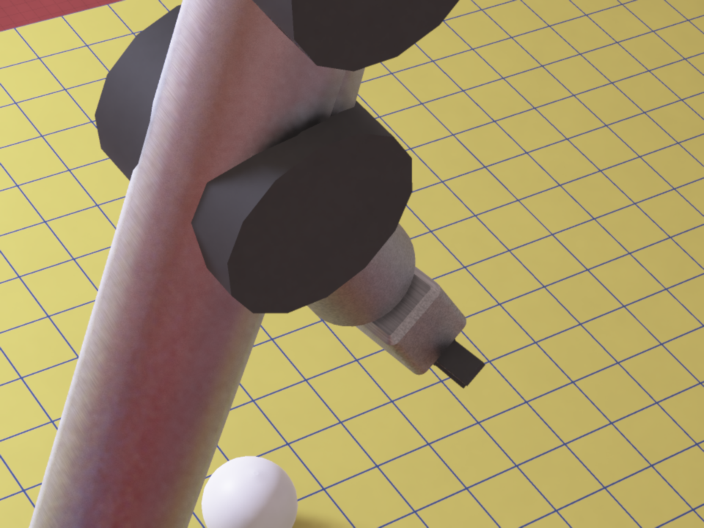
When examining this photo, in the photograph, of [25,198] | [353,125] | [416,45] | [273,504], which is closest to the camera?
[353,125]

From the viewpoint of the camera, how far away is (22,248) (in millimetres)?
1631

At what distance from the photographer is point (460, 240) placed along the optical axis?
5.682 feet

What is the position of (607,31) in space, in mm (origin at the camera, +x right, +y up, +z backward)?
(273, 248, -2015)

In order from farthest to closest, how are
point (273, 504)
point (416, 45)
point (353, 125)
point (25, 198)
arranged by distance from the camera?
point (416, 45) > point (25, 198) > point (273, 504) > point (353, 125)

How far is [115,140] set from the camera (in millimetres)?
900

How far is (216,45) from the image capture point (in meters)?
0.816

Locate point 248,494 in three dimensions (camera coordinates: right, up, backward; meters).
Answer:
(-0.076, -0.169, -1.386)

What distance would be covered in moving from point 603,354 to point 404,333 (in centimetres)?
67.5

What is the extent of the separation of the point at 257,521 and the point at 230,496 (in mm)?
26

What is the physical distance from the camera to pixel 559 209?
1.788 meters

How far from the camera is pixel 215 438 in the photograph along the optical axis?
974mm

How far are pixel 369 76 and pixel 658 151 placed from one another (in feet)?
0.975

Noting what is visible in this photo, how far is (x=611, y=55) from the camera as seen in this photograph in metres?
1.985

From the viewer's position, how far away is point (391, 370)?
1597 mm

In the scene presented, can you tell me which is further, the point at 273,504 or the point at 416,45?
the point at 416,45

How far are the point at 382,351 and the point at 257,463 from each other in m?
0.239

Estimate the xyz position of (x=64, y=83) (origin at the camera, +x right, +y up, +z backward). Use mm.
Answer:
(-274, 172, -1803)

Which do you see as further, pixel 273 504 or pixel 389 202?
pixel 273 504

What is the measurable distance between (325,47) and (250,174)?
81 mm

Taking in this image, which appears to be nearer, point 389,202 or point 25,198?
point 389,202

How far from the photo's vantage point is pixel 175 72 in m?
0.842

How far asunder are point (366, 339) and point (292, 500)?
0.247 meters
